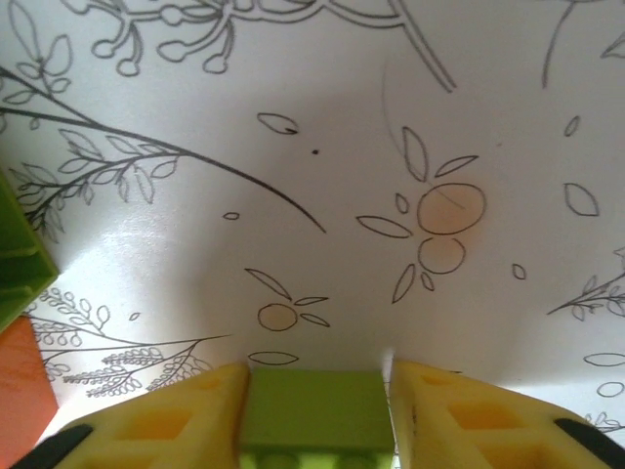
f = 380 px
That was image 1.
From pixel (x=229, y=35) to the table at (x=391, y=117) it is twenty-nine millimetres.
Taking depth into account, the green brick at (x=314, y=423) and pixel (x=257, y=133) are sixty millimetres apart.
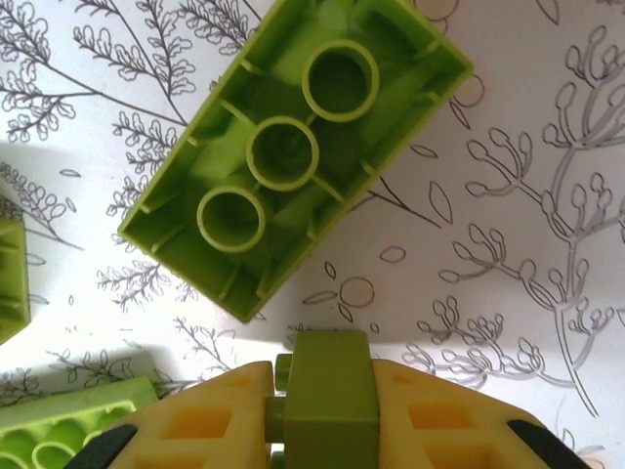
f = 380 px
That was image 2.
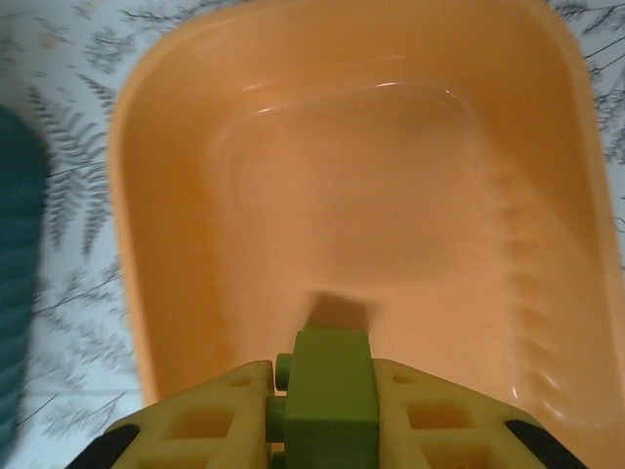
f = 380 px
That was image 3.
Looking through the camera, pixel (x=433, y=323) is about one hundred eighty-seven millimetres away.
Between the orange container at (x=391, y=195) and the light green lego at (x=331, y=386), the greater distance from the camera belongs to the orange container.
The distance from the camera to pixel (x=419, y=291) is one hundred eighty-seven millimetres.
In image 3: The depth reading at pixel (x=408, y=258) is one hundred eighty-seven millimetres.
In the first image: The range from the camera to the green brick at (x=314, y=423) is eighty millimetres.
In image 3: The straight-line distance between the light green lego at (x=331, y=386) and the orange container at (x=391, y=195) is one hundred twenty-four millimetres.
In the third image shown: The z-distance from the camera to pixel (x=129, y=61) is two hundred two millimetres.
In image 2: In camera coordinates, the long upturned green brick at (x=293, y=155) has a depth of eighty millimetres.
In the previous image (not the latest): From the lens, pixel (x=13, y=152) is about ninety-one millimetres away.
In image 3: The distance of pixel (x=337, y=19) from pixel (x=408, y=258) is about one hundred ten millimetres.
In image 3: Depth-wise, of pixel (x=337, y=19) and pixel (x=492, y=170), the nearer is pixel (x=337, y=19).
